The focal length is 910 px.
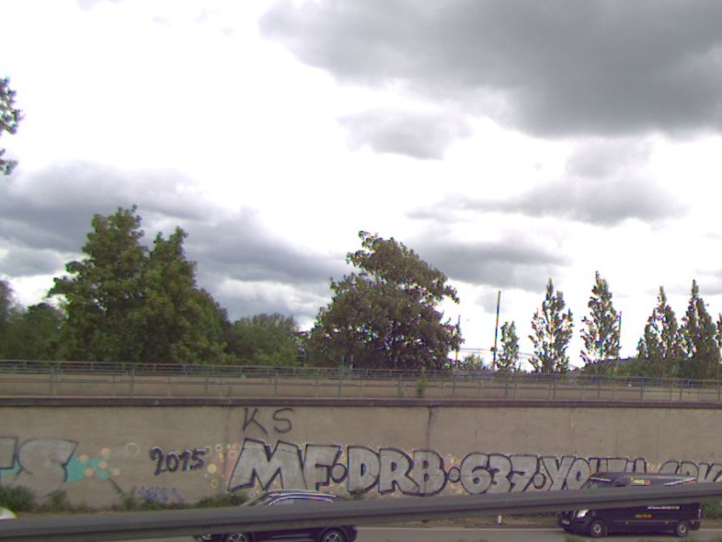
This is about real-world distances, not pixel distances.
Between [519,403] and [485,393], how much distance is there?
1.83 metres

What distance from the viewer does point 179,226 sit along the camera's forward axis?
44.1 m

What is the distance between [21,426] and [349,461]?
37.0ft

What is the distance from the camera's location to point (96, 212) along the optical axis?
140 ft

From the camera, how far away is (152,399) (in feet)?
108

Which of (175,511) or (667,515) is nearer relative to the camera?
(175,511)

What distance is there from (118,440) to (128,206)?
1460 cm

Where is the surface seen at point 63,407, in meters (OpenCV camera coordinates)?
(-9.70, 4.45, 31.93)

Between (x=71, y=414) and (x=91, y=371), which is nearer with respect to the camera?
(x=71, y=414)

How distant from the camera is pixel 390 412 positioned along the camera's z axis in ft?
118

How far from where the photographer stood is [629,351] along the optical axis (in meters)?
65.6

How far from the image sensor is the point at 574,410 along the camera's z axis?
3953 centimetres

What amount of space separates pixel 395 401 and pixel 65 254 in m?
16.2

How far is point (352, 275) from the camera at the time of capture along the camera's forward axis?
48214 millimetres

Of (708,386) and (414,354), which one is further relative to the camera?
(708,386)

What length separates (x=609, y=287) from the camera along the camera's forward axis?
54.6 metres

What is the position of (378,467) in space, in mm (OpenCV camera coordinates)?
(677, 7462, 35653)

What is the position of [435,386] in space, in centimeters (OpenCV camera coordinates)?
(363, 541, 4413)

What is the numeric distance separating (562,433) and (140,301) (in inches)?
747

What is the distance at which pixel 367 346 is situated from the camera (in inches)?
1874

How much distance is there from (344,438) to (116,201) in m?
16.0

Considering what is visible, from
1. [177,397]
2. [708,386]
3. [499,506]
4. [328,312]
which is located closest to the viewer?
[177,397]

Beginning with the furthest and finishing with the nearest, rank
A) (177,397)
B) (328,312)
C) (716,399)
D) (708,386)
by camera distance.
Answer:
(708,386), (328,312), (716,399), (177,397)
